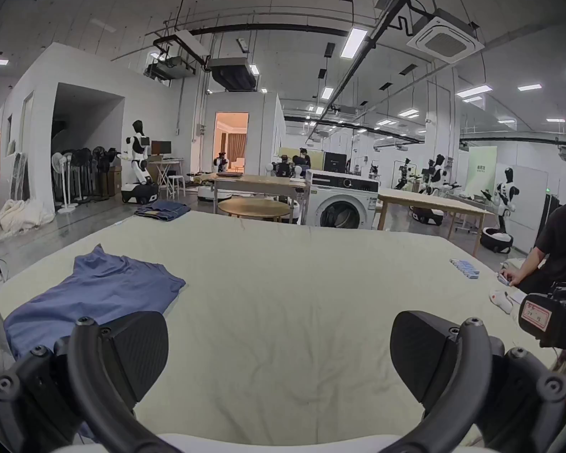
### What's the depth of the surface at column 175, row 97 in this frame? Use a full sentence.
The camera sees the surface at column 175, row 97 at a depth of 483 cm.

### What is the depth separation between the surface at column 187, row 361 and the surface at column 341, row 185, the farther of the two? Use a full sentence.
The distance from the camera to the surface at column 341, row 185 exceeds that to the surface at column 187, row 361 by 127 cm.

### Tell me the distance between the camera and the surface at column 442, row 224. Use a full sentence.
The surface at column 442, row 224 lies at roughly 385 cm from the camera.

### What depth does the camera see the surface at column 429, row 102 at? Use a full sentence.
The distance between the lens and the surface at column 429, row 102 is 484 cm.

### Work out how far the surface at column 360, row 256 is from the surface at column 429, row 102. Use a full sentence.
Measured point to point, the surface at column 360, row 256 and the surface at column 429, row 102 are 745 cm apart.

